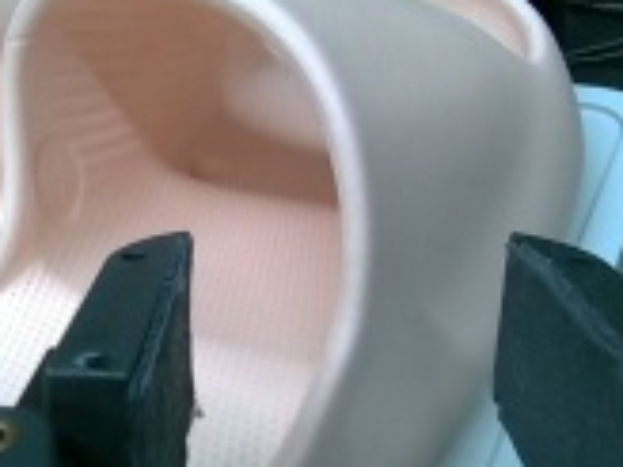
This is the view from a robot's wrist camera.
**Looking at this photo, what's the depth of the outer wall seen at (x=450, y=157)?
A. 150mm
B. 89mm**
A. 150mm

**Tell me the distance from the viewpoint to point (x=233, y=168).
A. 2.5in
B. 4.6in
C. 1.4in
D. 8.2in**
D. 8.2in

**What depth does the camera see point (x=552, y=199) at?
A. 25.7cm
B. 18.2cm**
B. 18.2cm

